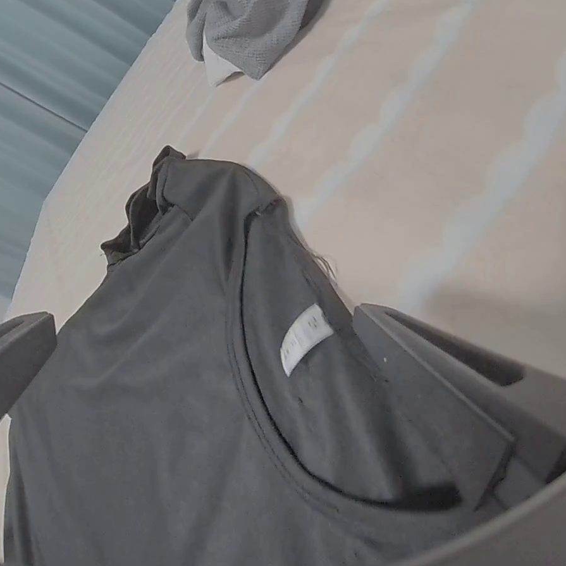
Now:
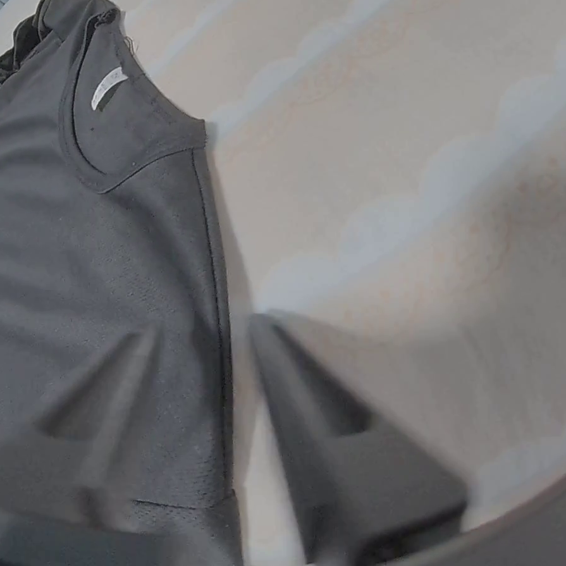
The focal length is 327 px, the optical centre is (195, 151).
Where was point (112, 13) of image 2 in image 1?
[272, 202]
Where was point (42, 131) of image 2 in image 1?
[209, 371]
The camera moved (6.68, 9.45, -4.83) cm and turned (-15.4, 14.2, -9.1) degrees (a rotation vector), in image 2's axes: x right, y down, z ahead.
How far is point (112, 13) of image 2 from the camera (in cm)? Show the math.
Match in image 1: (272, 202)
Lens distortion: too large to triangulate
Depth by eye ≈ 25.6 cm
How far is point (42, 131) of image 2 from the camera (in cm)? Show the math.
Match in image 1: (209, 371)
Lens distortion: too large to triangulate
Depth by eye ≈ 24.6 cm
